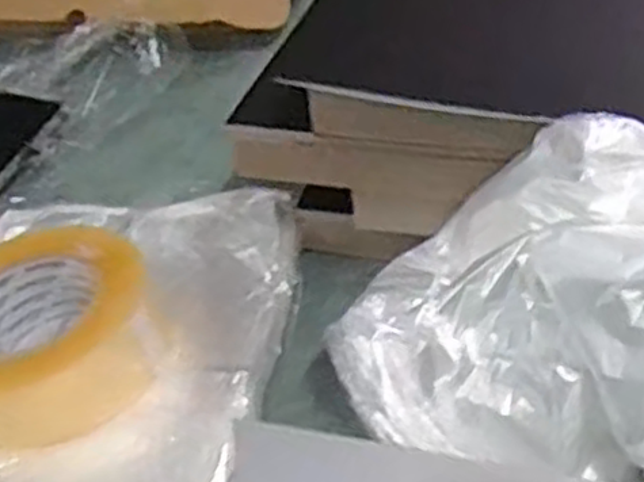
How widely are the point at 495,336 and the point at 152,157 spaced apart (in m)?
0.39

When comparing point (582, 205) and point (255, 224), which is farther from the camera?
point (255, 224)

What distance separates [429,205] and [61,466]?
27.1 centimetres

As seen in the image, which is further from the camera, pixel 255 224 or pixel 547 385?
pixel 255 224

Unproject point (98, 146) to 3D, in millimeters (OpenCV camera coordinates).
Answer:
(-181, -77, 775)

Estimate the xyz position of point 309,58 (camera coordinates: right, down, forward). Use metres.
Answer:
(-0.006, -0.128, 0.644)

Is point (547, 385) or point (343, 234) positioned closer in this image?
point (547, 385)

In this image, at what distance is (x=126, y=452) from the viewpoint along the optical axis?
0.51m

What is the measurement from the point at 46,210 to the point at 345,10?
0.27 metres

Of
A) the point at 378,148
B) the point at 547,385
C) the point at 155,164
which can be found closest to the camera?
the point at 547,385

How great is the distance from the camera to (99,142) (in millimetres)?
780

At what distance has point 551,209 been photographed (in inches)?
18.12

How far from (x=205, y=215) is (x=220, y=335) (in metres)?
0.12

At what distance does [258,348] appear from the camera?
0.55 meters

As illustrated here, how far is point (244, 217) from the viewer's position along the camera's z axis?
631mm

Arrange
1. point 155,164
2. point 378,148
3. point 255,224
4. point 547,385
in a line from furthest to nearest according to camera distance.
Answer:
point 155,164 > point 255,224 > point 378,148 > point 547,385

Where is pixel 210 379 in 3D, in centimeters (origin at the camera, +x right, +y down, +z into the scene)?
(-6.3, 8.1, 52.8)

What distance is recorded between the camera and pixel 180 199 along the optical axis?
2.201 ft

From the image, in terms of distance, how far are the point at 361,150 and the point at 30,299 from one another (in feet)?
0.75

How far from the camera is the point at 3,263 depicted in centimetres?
58.5

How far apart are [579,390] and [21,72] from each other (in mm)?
594

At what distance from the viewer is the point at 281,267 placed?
594mm

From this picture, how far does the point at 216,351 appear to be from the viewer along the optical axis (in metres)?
0.55
